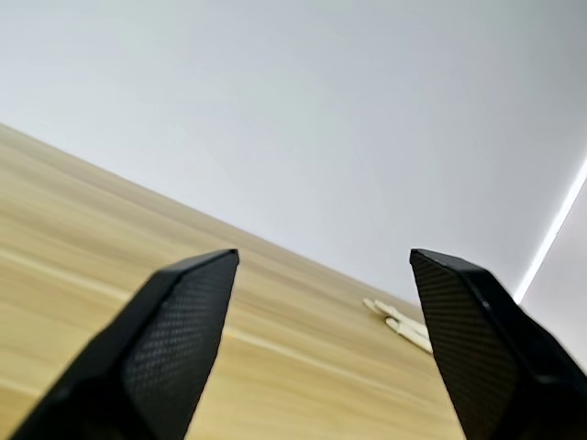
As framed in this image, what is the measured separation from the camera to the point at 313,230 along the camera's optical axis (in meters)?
0.643

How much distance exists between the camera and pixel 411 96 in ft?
1.994

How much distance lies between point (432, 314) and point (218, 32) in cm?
61.0

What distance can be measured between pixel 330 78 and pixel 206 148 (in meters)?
0.290

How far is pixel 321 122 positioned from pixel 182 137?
28.4 centimetres

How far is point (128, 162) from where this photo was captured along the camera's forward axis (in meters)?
0.542

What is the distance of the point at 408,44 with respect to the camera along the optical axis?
583 mm

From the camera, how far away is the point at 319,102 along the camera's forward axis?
577 millimetres

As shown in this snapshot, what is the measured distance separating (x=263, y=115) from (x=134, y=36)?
0.258 m

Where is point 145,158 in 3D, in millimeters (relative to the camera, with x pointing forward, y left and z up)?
(544, 296, 150)

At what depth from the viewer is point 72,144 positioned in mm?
518

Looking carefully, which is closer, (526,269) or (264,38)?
(264,38)

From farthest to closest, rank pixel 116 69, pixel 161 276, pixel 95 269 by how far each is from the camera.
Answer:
pixel 116 69 > pixel 95 269 > pixel 161 276

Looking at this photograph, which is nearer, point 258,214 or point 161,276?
point 161,276

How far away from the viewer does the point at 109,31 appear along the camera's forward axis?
1.591ft

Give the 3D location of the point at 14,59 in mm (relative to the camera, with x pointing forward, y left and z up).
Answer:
(472, 497, 310)

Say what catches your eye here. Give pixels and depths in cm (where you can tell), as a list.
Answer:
- plain white wall [322,110]: 58.2 cm
- light wooden table [92,237]
- small crumpled cream-coloured cloth [401,324]

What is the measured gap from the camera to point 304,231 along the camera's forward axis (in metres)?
0.641
